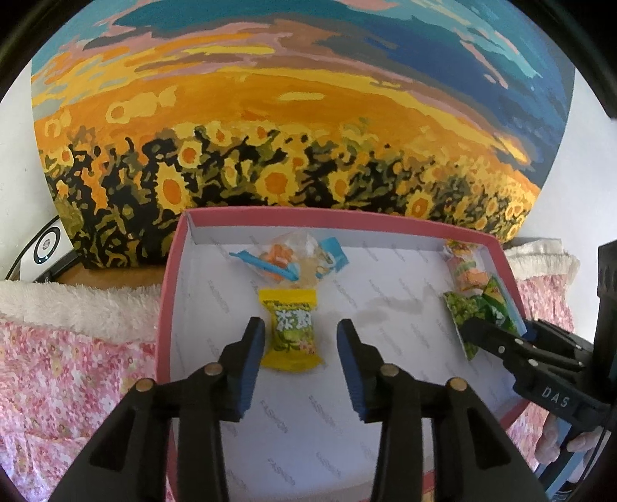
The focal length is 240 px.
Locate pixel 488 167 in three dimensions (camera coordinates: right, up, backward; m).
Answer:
(0.162, 0.082, -0.140)

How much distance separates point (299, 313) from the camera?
12.0 centimetres

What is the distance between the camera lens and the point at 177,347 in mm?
104

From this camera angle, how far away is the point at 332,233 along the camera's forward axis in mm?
156

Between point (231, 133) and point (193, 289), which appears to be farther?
point (193, 289)

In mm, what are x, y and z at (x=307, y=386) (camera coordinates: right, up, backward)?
(5, -68, -117)

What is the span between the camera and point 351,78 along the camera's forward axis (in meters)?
0.091

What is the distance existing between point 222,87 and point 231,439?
17.6 centimetres

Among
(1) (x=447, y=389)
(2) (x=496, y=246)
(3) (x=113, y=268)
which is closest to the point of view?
(1) (x=447, y=389)

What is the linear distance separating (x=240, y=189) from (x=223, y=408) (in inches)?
4.39

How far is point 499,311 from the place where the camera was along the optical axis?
0.131 meters

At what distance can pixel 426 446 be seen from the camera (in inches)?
4.18

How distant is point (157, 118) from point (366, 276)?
6.36 inches

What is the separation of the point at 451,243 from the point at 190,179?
20.2 centimetres

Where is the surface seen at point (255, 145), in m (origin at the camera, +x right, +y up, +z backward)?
(-0.023, 0.062, -0.112)

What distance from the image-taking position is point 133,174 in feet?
0.342

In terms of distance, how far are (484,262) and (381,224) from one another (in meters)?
0.144

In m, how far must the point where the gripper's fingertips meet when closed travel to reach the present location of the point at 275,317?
0.017

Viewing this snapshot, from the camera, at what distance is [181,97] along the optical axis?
0.274 ft

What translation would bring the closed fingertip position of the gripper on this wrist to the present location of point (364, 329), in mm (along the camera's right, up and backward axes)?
(42, -7, -9)

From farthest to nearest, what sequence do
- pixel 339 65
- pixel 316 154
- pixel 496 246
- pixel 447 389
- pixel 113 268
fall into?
pixel 496 246 > pixel 113 268 > pixel 316 154 > pixel 339 65 > pixel 447 389

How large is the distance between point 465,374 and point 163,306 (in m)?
0.209

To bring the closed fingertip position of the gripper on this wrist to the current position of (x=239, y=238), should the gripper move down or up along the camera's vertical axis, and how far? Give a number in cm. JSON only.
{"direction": "up", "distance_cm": 5.0}

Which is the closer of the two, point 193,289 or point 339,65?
point 339,65

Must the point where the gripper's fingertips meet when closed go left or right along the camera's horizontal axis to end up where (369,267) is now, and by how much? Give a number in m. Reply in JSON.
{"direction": "right", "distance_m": 0.051}

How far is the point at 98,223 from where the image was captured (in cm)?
11.7
